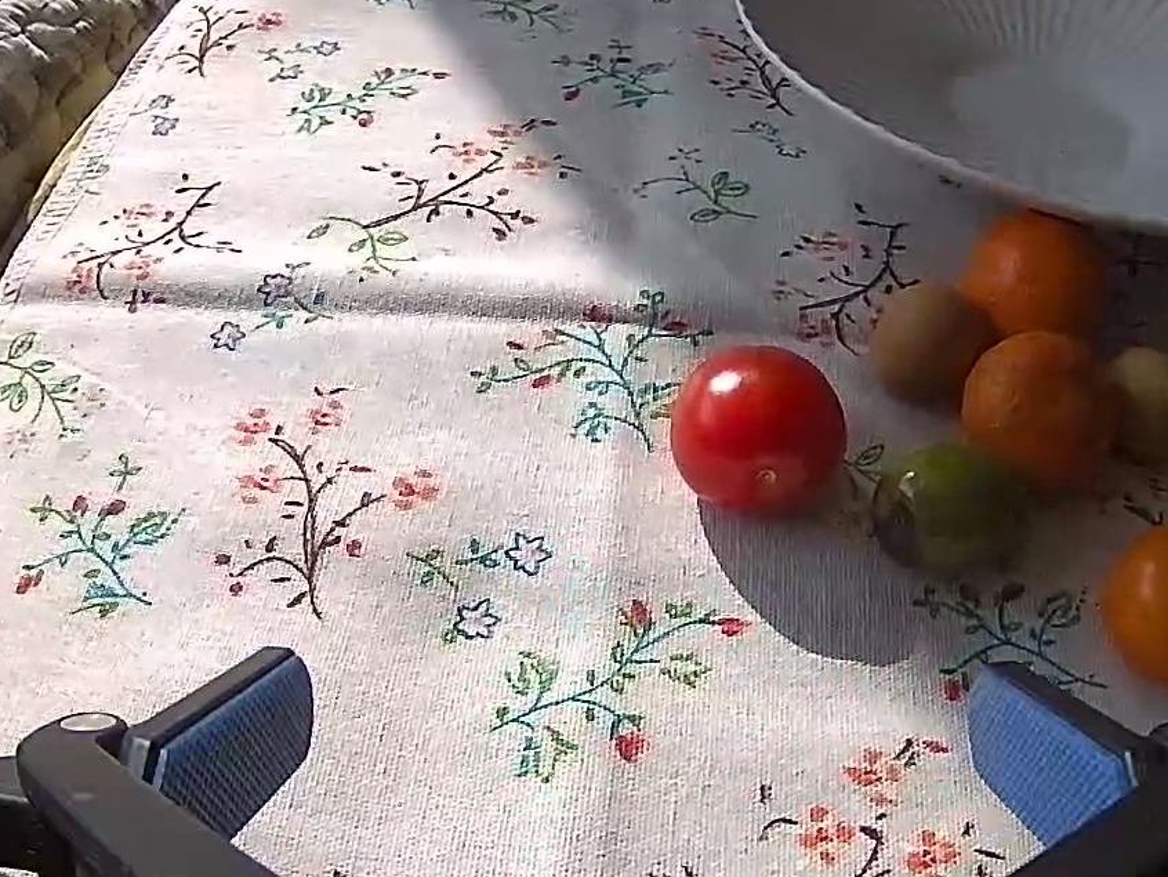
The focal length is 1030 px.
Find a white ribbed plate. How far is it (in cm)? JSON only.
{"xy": [1044, 58], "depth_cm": 33.2}
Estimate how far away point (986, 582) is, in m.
0.210
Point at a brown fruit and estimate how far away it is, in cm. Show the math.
Pixel: (929, 333)
Endpoints: (895, 395), (957, 293)
Size in pixels = sqrt((957 - 895)^2 + (395 - 293)^2) = 119 px
Physical size: about 2.8 cm
Depth = focal length * physical size / size in pixels = 1030 * 2.8 / 119 = 24.2 cm
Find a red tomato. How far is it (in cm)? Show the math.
Pixel: (760, 432)
Endpoints: (671, 428), (845, 428)
Size in pixels = 845 - 671 = 174 px
Physical size: about 3.5 cm
Depth = focal length * physical size / size in pixels = 1030 * 3.5 / 174 = 20.7 cm
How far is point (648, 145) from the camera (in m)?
0.298
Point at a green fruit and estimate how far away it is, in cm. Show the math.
Pixel: (951, 507)
Endpoints: (951, 444), (951, 573)
Size in pixels = 573 - 444 = 129 px
Physical size: about 2.6 cm
Depth = focal length * physical size / size in pixels = 1030 * 2.6 / 129 = 20.8 cm
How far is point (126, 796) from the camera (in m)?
0.080
